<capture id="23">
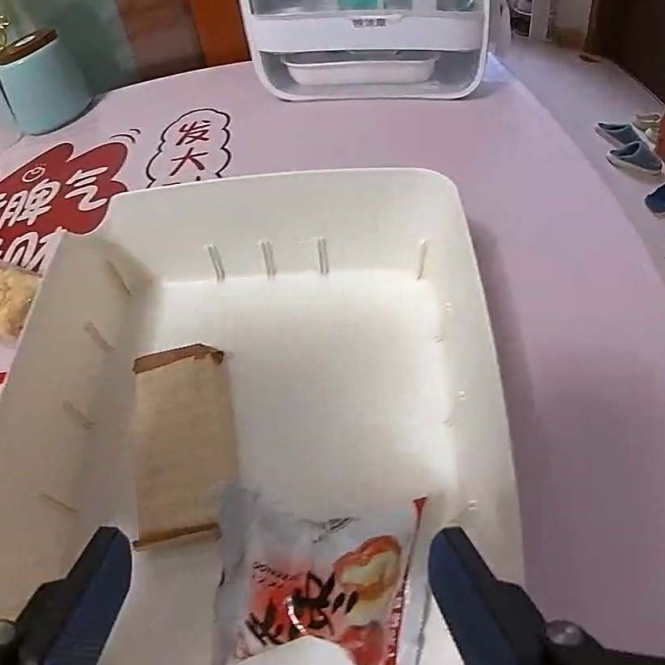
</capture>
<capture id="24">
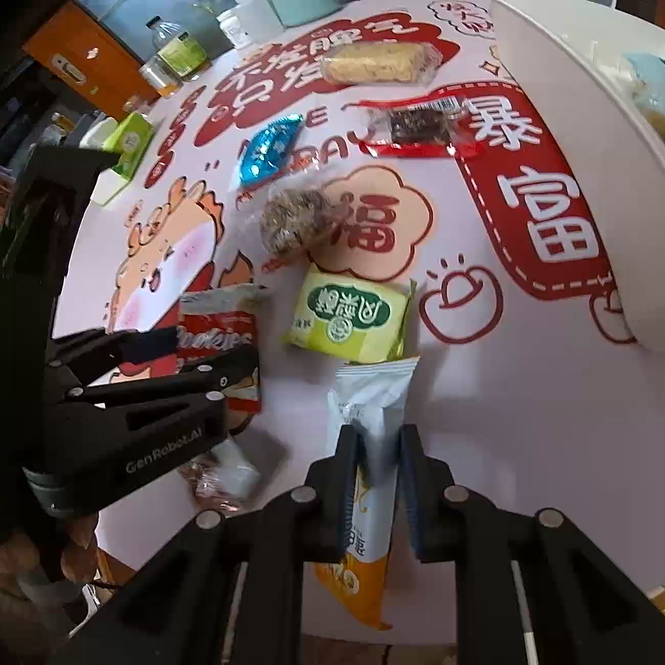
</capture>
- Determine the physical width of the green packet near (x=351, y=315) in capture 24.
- Something like 4.0 cm.
